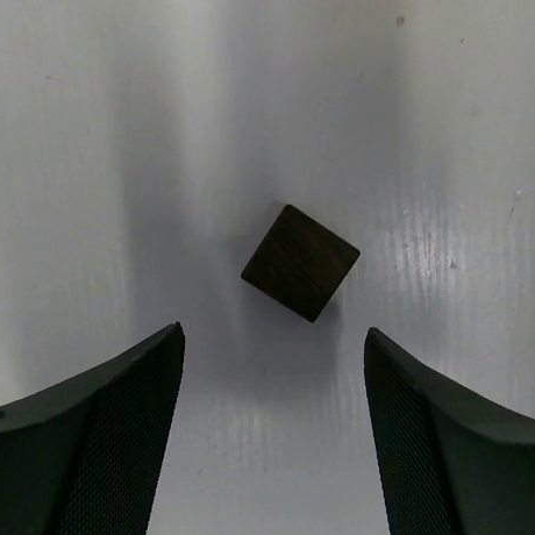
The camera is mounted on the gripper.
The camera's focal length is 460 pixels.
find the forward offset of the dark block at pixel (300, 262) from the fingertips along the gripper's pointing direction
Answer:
2.0 centimetres
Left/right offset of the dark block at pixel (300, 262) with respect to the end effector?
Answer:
0.9 centimetres to the right
